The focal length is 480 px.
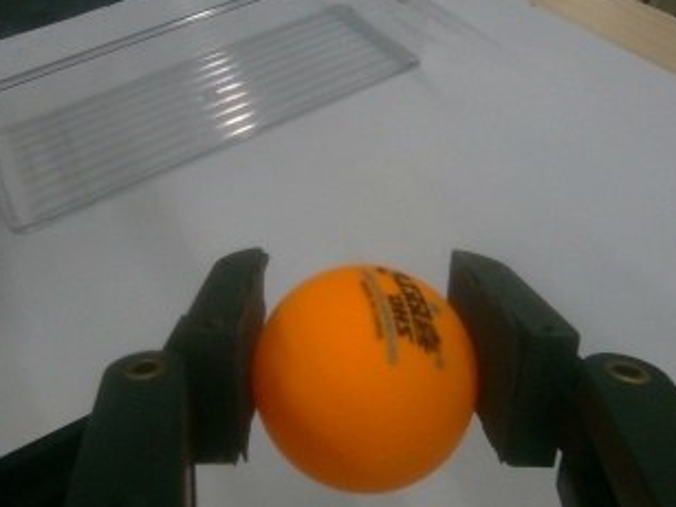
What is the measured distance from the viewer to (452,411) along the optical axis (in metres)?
0.07

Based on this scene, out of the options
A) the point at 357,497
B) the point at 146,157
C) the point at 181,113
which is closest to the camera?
the point at 357,497

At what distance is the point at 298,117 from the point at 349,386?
229 mm

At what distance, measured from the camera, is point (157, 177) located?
0.25m

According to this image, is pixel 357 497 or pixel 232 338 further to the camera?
pixel 357 497

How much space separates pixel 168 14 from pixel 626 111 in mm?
272

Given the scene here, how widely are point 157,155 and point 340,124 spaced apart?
0.334 feet

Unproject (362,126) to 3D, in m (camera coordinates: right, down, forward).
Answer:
(0.013, -0.070, 0.267)

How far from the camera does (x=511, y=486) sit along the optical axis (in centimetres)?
15.8

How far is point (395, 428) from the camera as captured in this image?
0.07 meters

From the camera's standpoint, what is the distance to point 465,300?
9.0cm

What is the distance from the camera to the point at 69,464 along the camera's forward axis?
6.2 cm

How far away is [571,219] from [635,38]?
0.21m

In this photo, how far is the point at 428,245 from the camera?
0.22 meters

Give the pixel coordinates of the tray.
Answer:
(153, 100)

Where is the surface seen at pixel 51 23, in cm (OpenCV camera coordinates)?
(-15.7, -12.7, 25.2)

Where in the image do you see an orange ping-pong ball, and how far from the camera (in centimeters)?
(362, 375), 6.5 centimeters

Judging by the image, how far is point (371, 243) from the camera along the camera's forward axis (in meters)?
0.22

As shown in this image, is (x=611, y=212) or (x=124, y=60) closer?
(x=124, y=60)
